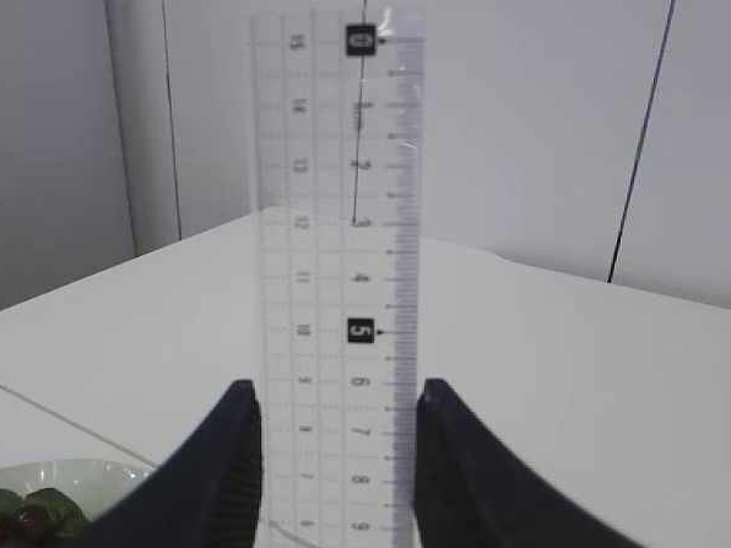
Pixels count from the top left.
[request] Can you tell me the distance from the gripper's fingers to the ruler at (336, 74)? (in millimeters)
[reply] 62 mm away.
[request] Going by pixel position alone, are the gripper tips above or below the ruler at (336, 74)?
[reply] In the photo, the gripper tips are below the ruler at (336, 74).
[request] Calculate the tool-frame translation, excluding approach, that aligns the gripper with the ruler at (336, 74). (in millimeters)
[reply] Move 1 mm to the right and 61 mm up.
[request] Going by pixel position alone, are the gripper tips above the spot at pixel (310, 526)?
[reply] Yes.
